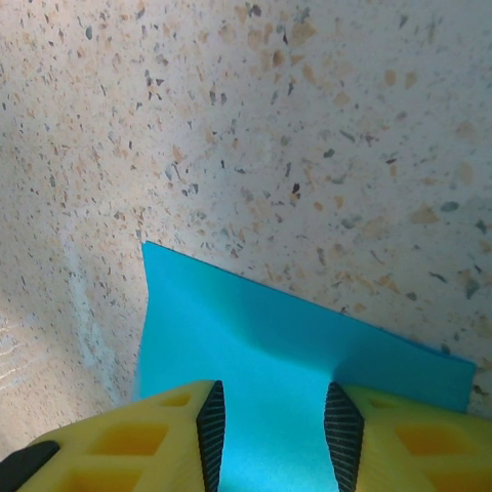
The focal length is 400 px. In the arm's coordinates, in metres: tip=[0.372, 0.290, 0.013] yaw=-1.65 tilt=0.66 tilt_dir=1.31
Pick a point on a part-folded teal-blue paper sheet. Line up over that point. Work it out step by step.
Part-folded teal-blue paper sheet: pixel (276, 347)
Where the gripper would land: (294, 385)
Offset right in the picture ≈ -0.006 m
Offset up in the picture ≈ 0.009 m
Picture right, in the arm's axes = (cos(yaw), sin(yaw)) = (cos(-1.65), sin(-1.65)) = (-0.079, -0.997)
Picture up, in the arm's axes = (-sin(yaw), cos(yaw)) = (0.997, -0.079)
Move = offset right × picture right + offset up × picture up = -0.006 × (-0.079, -0.997) + 0.009 × (0.997, -0.079) = (0.009, 0.005) m
Target = tip + move = (0.372, 0.290) + (0.009, 0.005) = (0.381, 0.295) m
Length of the move = √(0.009² + 0.005²) = 0.010 m
Already lined up (within 0.02 m)? 0.010 < 0.02, so yes
